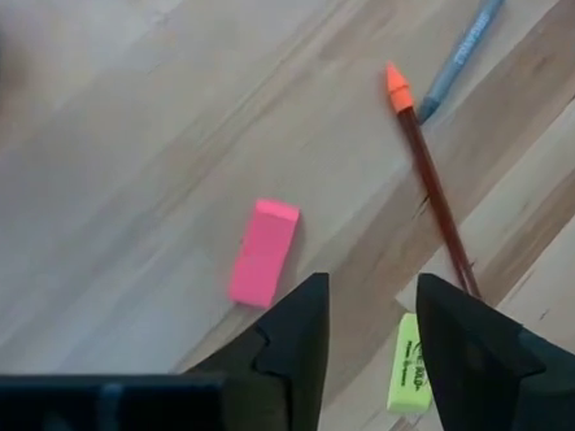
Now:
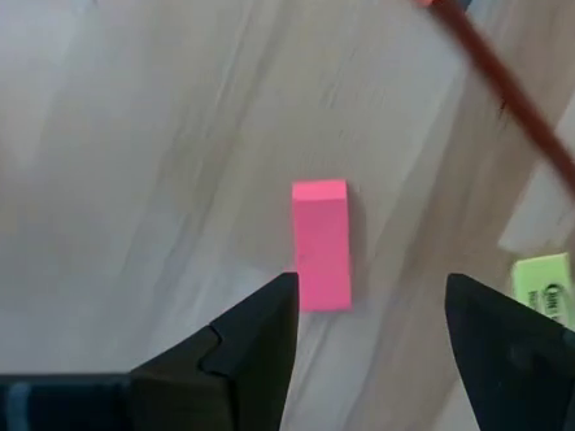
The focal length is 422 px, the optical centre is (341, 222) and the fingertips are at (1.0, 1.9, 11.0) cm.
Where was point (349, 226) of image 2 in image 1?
[290, 243]
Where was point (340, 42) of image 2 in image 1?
[328, 115]
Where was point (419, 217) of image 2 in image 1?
[344, 256]
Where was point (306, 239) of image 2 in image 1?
[254, 242]
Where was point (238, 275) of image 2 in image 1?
[188, 252]
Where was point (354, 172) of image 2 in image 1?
[307, 206]
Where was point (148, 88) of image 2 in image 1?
[176, 93]
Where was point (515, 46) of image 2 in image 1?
[445, 162]
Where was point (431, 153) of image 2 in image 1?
[367, 213]
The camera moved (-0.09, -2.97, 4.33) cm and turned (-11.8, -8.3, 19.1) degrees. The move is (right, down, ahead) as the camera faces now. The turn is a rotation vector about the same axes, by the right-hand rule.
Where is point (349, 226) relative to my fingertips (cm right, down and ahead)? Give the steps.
Same point in image 1: (290, 243)
Lens distortion: small
Corrected for the turn = (290, 243) rotated by (11.8, 8.3, -19.1) degrees = (346, 163)
Shift in y = 163 − 226 = -63 px
Pixels from centre = 163 − 222 = -59 px
Depth = (focal length × move down − pixels from centre × move ahead) / shift = (422 × (-2.97) − (-59) × 4.33) / (-63) = (-1253.34 − (-255.47)) / (-63) = -997.87 / (-63) = 15.8 cm
Right of the camera = (x − centre x) × depth / focal length = (349 − 341) × 15.8 / 422 = 0.3 cm
Down from the camera = (y − centre y) × depth / focal length = (226 − 222) × 15.8 / 422 = 0.1 cm
From the fingertips = (right, down, depth) − fingertips = (0.3, 0.1, 15.8) − (1.0, 1.9, 11.0) = (-0.7, -1.8, 4.8) cm
Between the fingers? no
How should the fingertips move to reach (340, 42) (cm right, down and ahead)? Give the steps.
Same point in image 1: (328, 115)
Lens distortion: small
Corrected for the turn = (328, 115) rotated by (11.8, 8.3, -19.1) degrees = (337, 18)
Shift in y = 18 − 42 = -24 px
Pixels from centre = 18 − 222 = -204 px
Depth = (focal length × move down − pixels from centre × move ahead) / shift = (422 × (-2.97) − (-204) × 4.33) / (-24) = (-1253.34 − (-883.32)) / (-24) = -370.02 / (-24) = 15.4 cm
Right of the camera = (x − centre x) × depth / focal length = (340 − 341) × 15.4 / 422 = 0.0 cm
Down from the camera = (y − centre y) × depth / focal length = (42 − 222) × 15.4 / 422 = -6.6 cm
From the fingertips = (right, down, depth) − fingertips = (0.0, -6.6, 15.4) − (1.0, 1.9, 11.0) = (-1.0, -8.5, 4.4) cm
Between the fingers? no
